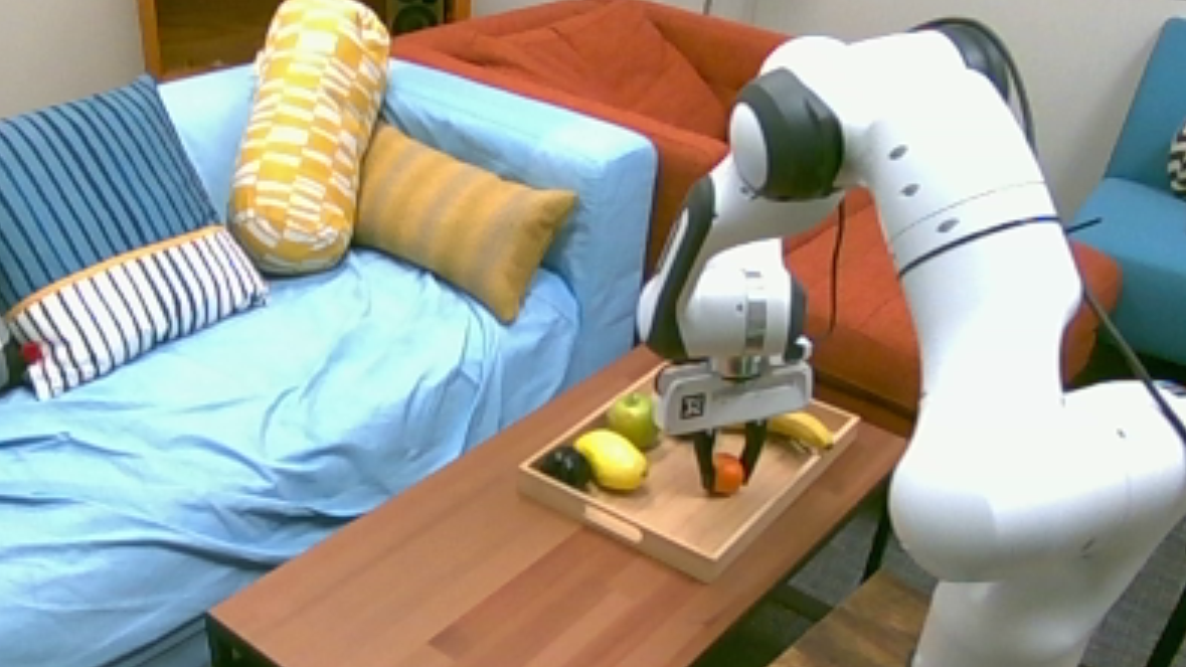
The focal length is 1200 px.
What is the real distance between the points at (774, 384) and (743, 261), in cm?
20.0
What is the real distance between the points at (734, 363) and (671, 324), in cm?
16.8
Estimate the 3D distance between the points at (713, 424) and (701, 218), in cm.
36.2
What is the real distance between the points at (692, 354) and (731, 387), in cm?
16.7
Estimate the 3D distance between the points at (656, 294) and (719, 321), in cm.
7.3
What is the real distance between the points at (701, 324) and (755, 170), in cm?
21.4
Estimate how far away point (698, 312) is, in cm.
126.9
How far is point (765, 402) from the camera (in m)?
1.464
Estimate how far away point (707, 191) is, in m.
1.152
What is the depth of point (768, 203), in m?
1.106
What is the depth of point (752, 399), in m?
1.458
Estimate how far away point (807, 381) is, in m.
1.462
